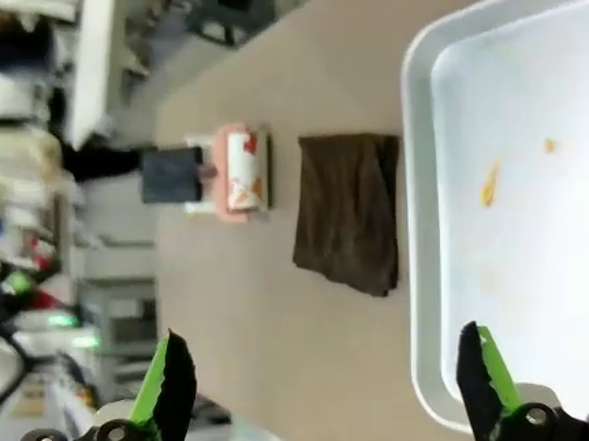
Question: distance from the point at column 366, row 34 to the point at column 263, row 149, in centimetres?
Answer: 23.0 centimetres.

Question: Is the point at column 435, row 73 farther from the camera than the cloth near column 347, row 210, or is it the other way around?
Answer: The cloth near column 347, row 210.

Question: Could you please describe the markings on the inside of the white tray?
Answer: The inside of the white tray has a few small orange-yellow smears or spots.

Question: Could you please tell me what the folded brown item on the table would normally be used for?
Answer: It looks like a cloth, which is normally used for wiping or drying things.

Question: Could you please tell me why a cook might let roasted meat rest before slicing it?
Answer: Resting lets the juices settle back into the meat, so less is lost when it is sliced.

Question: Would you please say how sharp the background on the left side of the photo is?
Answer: The background on the left side is quite blurry and out of focus.

